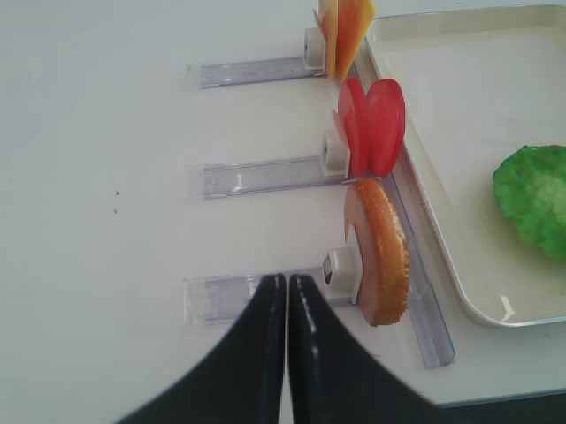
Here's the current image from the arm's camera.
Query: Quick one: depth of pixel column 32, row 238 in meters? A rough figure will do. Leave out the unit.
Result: 0.40
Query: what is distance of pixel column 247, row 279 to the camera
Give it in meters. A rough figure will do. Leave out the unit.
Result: 0.36
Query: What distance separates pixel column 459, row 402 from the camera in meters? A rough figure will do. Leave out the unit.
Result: 0.29
